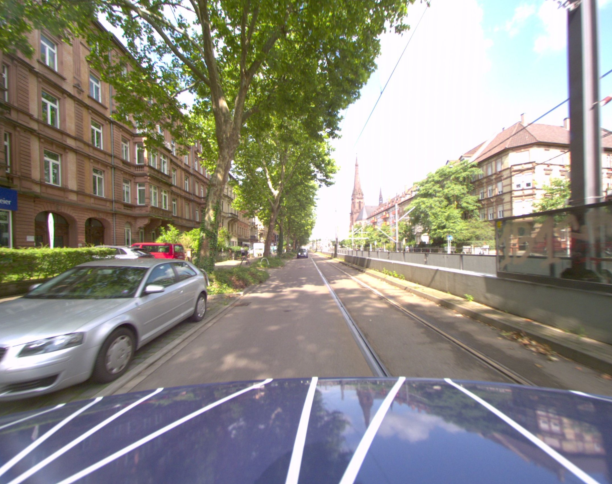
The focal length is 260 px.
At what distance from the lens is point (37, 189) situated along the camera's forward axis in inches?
630

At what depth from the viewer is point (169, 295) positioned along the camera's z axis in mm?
4626

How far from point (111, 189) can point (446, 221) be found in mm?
39768

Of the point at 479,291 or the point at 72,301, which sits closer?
the point at 72,301

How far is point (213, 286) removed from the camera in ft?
29.4

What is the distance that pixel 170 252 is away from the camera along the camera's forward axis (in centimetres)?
1941

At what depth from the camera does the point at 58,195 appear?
17238 mm

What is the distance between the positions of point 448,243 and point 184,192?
43142 mm

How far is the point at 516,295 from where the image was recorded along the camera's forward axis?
180 inches

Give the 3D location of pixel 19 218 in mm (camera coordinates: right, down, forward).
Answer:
(-15550, -1282, 14725)

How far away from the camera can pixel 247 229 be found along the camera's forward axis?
70.1 m

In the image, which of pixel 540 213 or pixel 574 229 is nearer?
pixel 574 229

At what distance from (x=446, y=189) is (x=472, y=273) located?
32.0 meters

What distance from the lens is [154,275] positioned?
458cm

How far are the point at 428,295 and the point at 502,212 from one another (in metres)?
42.5

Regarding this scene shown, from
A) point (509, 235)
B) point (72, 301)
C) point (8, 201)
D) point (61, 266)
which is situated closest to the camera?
point (72, 301)

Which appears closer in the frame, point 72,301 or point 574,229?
point 574,229

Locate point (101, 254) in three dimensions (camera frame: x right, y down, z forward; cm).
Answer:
(-938, 57, 1224)

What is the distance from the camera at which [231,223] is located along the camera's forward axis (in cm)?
5441

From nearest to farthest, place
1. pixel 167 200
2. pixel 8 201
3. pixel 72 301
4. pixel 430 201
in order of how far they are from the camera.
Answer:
pixel 72 301 → pixel 8 201 → pixel 167 200 → pixel 430 201

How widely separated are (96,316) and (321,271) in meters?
16.0

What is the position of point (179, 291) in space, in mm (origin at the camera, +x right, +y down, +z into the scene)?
(-2397, 938, 4975)

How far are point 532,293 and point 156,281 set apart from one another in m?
6.57
